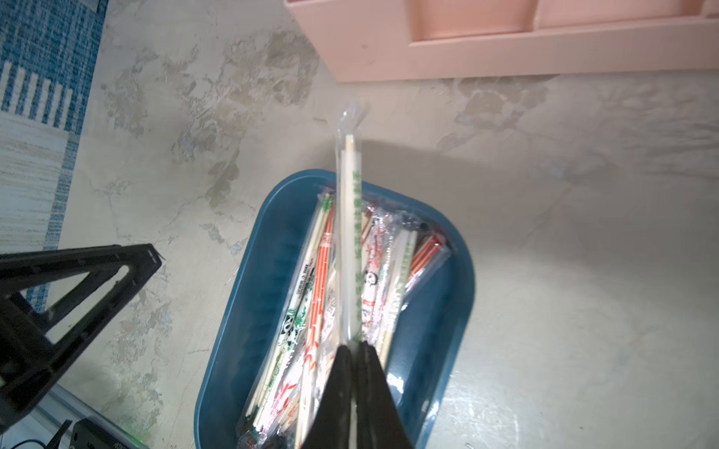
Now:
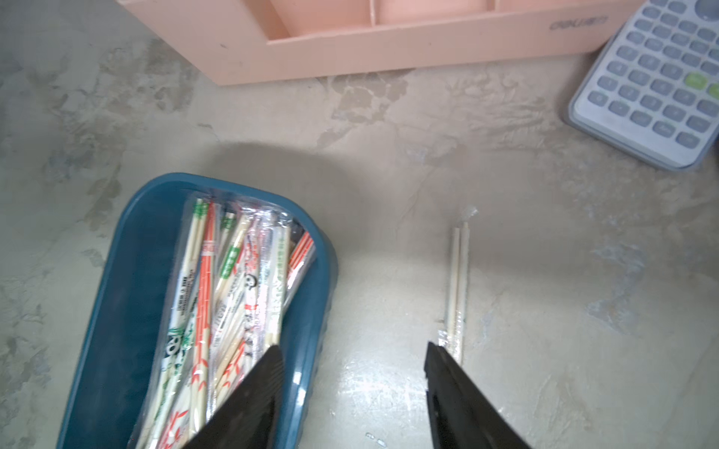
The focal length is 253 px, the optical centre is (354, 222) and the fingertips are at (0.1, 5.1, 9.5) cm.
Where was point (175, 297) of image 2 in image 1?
[296, 281]
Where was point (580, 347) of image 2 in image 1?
out of view
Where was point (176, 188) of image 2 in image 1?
[313, 183]
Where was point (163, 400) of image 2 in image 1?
[276, 371]
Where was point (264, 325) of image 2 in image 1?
[380, 322]
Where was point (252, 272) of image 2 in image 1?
[375, 271]
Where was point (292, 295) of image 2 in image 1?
[410, 298]
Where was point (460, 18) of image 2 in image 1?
[648, 23]
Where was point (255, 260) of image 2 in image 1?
[379, 260]
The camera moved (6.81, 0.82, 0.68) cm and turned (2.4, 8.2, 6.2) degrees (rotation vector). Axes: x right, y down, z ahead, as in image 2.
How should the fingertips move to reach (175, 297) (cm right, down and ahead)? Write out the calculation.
Same point in image 1: (296, 281)
Lens distortion: small
With the camera's turn undone = (296, 281) rotated by (-2.4, -8.2, -6.2) degrees = (263, 303)
Shift in x = 263 - 175 = 88 px
Pixels from centre = 263 - 354 = -91 px
Depth = (focal length * move right - pixels from centre * move ahead) / shift = (253 * 6.81 - (-91) * 0.68) / 88 = (1722.93 - (-61.88)) / 88 = 1784.81 / 88 = 20.3 cm
Right of the camera ≈ -14.5 cm
Down from the camera ≈ 5.5 cm
Offset = (right, down, depth) - fingertips = (-14.5, 5.5, 20.3) - (0.1, 5.1, 9.5) = (-14.6, 0.4, 10.8) cm
Between the fingers? no
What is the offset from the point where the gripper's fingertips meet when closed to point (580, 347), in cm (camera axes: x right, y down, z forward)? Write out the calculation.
Same point in image 1: out of view, so can't triangulate
Estimated depth ≈ 17.6 cm
Right of the camera ≈ 15.8 cm
Down from the camera ≈ 8.1 cm
Offset = (right, down, depth) - fingertips = (15.8, 8.1, 17.6) - (0.1, 5.1, 9.5) = (15.7, 3.0, 8.1) cm
Between the fingers? no
